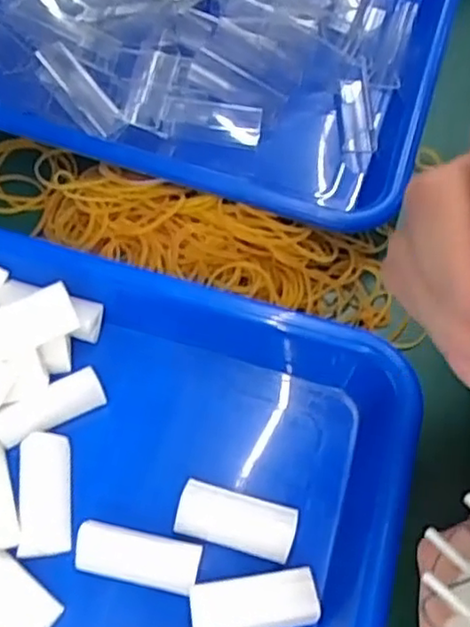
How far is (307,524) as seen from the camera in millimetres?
260

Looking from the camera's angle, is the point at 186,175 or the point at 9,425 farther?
the point at 186,175

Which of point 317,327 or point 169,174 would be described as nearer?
point 317,327

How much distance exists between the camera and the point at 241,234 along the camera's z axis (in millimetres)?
306

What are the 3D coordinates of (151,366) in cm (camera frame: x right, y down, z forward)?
(-3.8, 2.4, 29.4)

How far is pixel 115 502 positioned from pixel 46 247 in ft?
0.374

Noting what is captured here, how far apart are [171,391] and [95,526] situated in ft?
0.223

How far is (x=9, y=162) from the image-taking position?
1.156ft

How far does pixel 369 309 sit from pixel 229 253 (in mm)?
73

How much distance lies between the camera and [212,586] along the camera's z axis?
241 mm

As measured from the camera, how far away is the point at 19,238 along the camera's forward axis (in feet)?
0.961

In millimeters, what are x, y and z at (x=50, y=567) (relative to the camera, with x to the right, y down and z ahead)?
(-70, 96, 247)

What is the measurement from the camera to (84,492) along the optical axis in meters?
0.266

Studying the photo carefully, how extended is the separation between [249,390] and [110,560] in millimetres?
91

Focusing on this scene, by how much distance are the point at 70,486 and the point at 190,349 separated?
0.255ft

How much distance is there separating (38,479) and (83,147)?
16.1 centimetres

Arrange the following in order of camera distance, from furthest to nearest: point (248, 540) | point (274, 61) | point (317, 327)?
point (274, 61) > point (317, 327) > point (248, 540)

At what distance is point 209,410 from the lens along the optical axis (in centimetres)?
28.9

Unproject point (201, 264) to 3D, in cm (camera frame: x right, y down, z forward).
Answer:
(-1.6, -2.2, 30.5)

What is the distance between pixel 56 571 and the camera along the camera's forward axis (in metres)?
0.247

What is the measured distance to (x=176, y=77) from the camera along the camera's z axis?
361 millimetres

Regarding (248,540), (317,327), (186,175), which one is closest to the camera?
(248,540)

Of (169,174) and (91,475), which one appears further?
(169,174)
